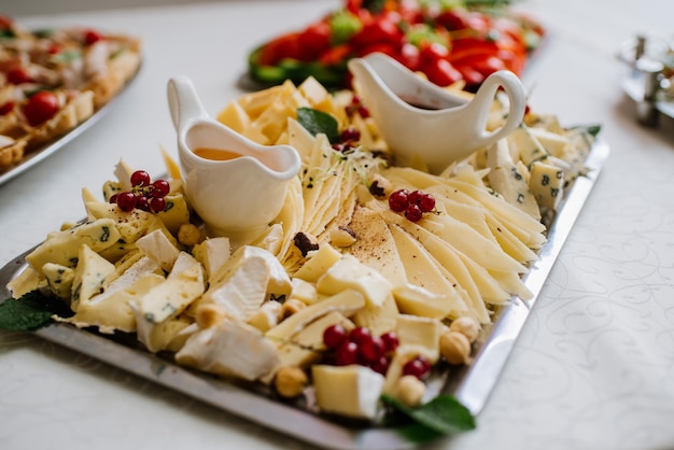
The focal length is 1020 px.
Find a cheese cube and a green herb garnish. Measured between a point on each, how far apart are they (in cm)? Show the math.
Cheese cube: pixel (348, 390), depth ≈ 48.9 cm
Green herb garnish: pixel (433, 418), depth ≈ 48.8 cm
Difference across the image ≈ 4.3 cm
Depth difference = 48.9 − 48.8 = 0.1 cm
Total distance = √(difference across the image² + depth difference²) = √(4.3² + 0.1²) = 4.3 cm
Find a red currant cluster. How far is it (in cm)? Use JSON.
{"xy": [369, 350], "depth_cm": 51.1}
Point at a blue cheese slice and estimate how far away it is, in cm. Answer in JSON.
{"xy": [72, 243], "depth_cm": 57.1}
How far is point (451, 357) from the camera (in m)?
0.521
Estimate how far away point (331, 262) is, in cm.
56.5
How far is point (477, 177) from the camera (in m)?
0.632
